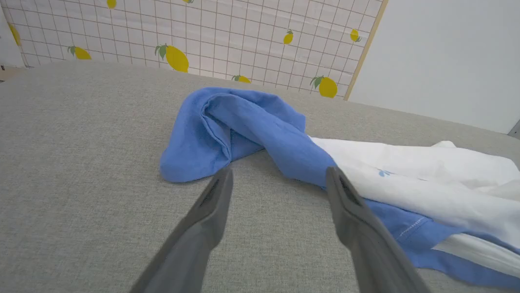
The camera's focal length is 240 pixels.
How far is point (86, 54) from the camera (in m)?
0.846
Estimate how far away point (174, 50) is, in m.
0.862
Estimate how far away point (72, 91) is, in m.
0.304
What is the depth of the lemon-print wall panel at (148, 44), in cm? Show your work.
True size ≈ 125.8 cm
Edges: (20, 44), (365, 44)
Apparent size = 365 − 20 = 345 px
Distance from the camera = focal length × true size / apparent size = 240 × 125.8 / 345 = 87.5 cm
